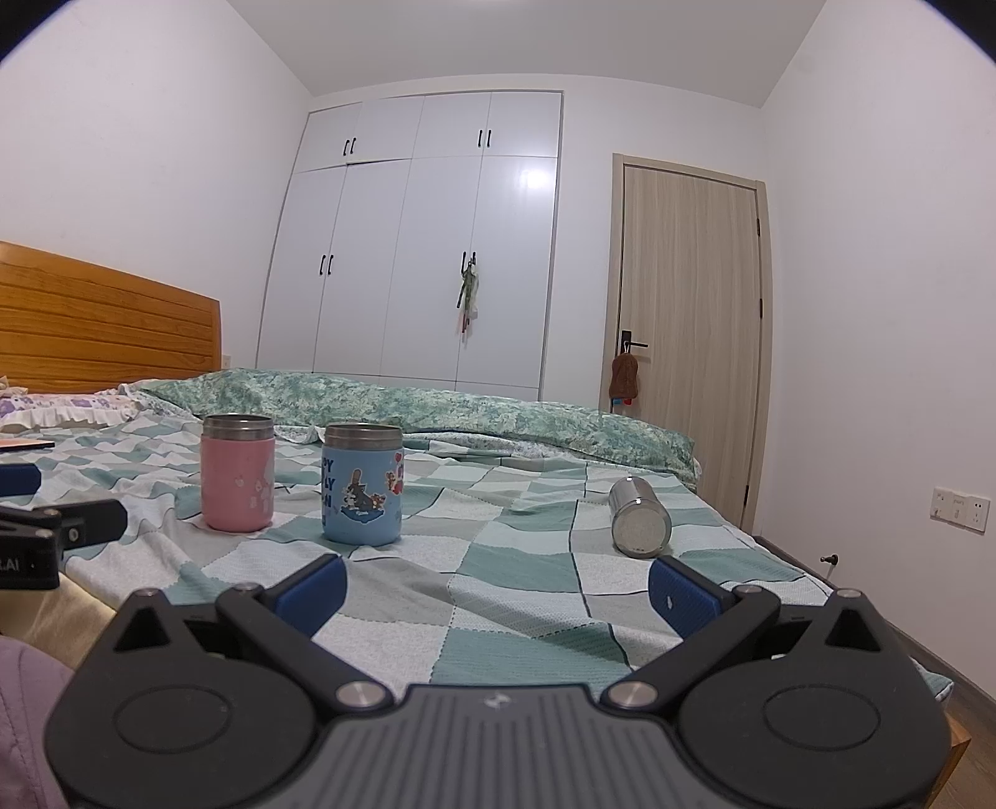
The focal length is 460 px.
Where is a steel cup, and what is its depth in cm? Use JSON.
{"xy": [639, 518], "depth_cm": 46.0}
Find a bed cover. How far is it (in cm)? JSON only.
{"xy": [516, 579], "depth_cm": 37.7}
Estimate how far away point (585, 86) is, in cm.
218.8
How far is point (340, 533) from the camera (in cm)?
41.7
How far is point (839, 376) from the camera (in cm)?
156.1
